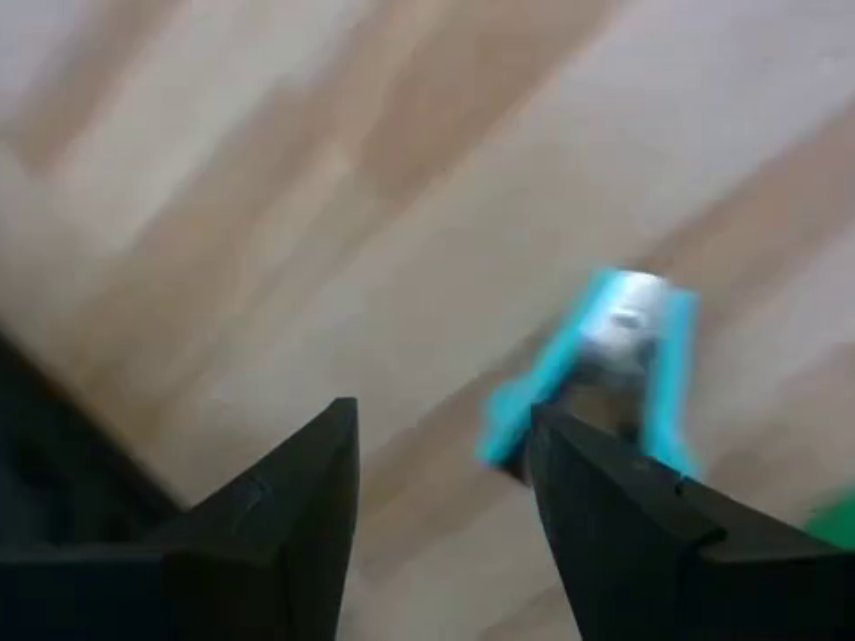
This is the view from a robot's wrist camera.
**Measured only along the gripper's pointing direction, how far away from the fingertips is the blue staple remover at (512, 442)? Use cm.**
4.2

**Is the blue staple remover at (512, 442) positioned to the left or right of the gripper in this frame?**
right

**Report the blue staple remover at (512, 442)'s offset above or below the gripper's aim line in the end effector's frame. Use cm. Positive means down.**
2.9

